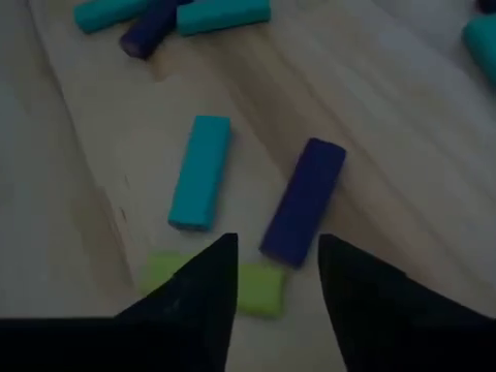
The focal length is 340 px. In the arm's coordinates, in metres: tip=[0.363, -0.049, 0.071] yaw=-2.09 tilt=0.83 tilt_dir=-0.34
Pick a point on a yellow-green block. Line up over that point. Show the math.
Yellow-green block: pixel (261, 286)
Spot straight below the gripper: (296, 287)
Error right in the image ≈ -0.016 m
Error up in the image ≈ -0.001 m
Image right, in the arm's axes = (cos(yaw), sin(yaw)) = (cos(-2.09), sin(-2.09)) = (-0.496, -0.868)
Image up, in the arm's axes = (-sin(yaw), cos(yaw)) = (0.868, -0.496)
Move = error right · image right + error up · image up = -0.016 · (-0.496, -0.868) + (-0.001) · (0.868, -0.496) = (0.007, 0.014) m
Target = tip + move = (0.363, -0.049) + (0.007, 0.014) = (0.370, -0.035) m
Distance to move = √(0.007² + 0.014²) = 0.016 m
Lined up before moving (within 0.02 m)? 0.016 < 0.02, so yes
